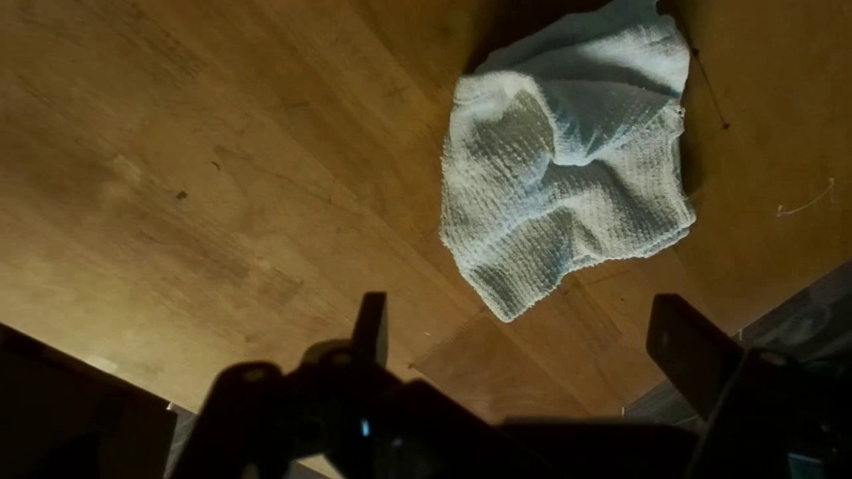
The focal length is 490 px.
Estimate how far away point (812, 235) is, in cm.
43.9
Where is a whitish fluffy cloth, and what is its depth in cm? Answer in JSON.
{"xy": [566, 201], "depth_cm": 33.8}
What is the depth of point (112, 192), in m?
0.290
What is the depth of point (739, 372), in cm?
10.6
